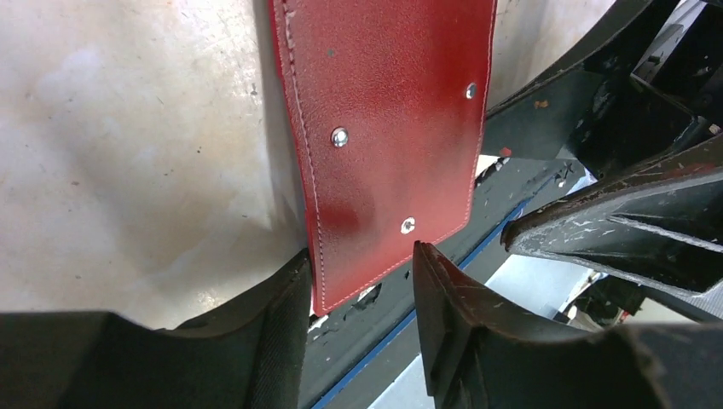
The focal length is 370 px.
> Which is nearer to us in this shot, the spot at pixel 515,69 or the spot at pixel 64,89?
spot at pixel 64,89
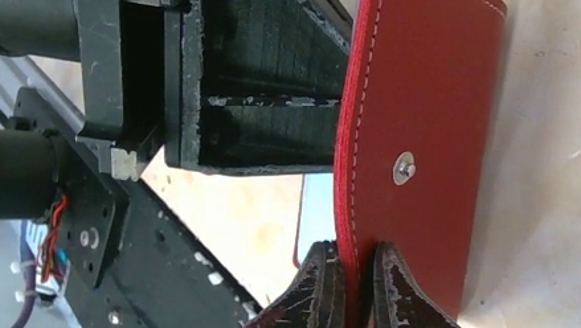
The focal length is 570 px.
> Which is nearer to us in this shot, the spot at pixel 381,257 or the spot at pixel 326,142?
spot at pixel 381,257
